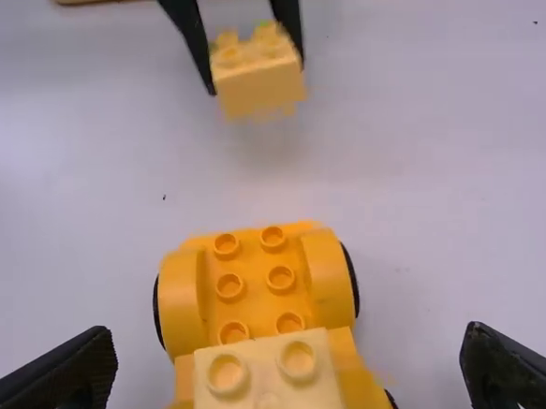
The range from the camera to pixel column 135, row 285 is 14.3 cm.
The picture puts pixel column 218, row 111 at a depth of 21.5 cm.
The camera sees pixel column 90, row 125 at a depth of 21.5 cm.
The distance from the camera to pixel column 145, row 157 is 19.3 cm.
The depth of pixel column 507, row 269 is 13.6 cm.
